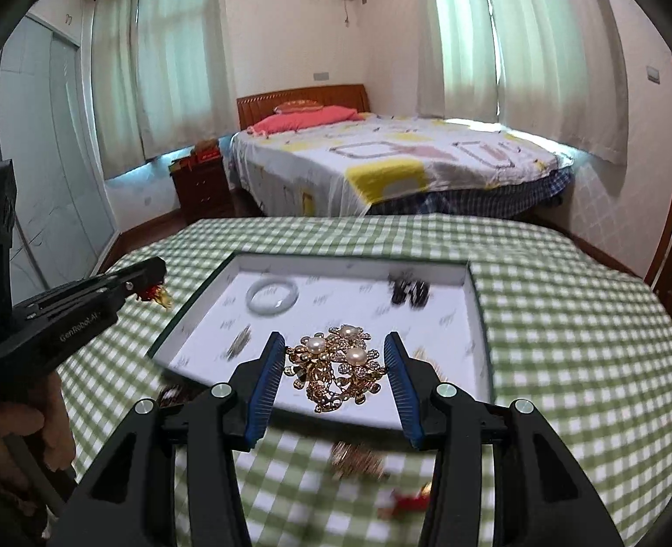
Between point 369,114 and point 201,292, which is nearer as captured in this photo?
point 201,292

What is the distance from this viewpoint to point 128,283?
0.129m

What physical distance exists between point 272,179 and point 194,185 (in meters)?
1.236

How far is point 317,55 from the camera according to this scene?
208.4 cm

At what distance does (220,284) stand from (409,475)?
326 mm

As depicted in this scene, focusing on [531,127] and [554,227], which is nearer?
[531,127]

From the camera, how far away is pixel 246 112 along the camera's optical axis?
203.7 cm

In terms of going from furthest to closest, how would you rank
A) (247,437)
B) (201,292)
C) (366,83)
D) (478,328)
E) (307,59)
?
(366,83)
(307,59)
(201,292)
(478,328)
(247,437)

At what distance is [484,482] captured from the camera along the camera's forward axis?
135 millimetres

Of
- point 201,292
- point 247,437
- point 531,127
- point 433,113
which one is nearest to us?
point 247,437

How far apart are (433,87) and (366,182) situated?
170.9 centimetres

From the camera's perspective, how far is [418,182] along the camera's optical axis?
24.60 inches

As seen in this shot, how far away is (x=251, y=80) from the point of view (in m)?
1.956

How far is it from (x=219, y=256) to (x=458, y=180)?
65.1 cm

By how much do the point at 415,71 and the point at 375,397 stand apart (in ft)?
8.093

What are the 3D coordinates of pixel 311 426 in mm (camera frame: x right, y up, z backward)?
(-20, -127, -198)

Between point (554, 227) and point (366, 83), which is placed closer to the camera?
point (554, 227)

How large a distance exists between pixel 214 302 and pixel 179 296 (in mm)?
80

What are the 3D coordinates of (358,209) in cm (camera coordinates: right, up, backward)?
(4.8, 13.7, -56.7)

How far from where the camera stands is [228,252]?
1.505ft

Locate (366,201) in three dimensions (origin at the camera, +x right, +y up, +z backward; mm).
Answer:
(66, 156, -573)

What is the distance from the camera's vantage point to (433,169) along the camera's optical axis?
25.05 inches

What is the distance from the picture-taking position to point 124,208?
1.924 m
